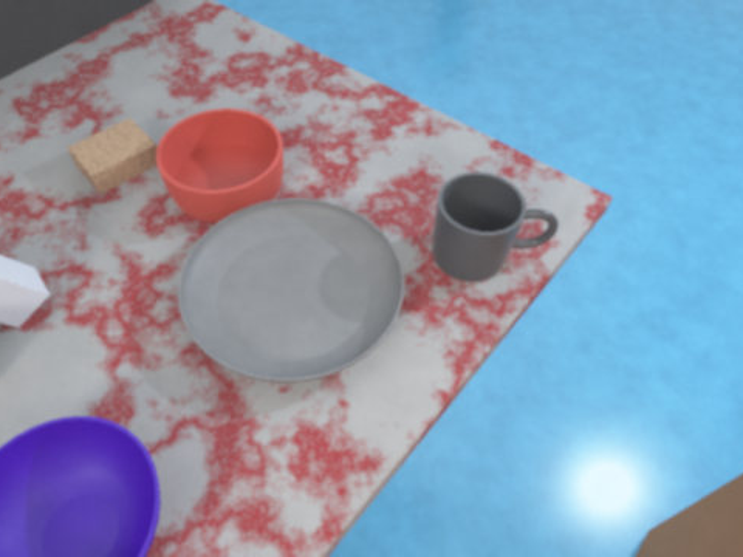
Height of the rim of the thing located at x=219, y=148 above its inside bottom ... 49 millimetres
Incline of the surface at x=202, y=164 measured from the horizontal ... 0 deg
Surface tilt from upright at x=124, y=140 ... 90 deg
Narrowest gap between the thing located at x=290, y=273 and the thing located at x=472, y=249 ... 42 millimetres
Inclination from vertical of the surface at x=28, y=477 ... 36 deg
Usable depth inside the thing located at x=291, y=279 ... 24 millimetres
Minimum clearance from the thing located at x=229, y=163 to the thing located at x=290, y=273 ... 7 millimetres
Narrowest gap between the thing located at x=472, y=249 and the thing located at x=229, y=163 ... 182 millimetres
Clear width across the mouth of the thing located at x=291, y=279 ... 217 millimetres
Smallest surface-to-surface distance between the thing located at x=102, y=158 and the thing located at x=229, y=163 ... 19 millimetres
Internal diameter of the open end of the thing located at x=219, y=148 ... 133 millimetres
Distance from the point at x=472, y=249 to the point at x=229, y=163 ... 322 millimetres
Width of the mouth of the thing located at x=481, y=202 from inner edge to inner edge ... 77 millimetres
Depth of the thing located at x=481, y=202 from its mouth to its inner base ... 76 millimetres
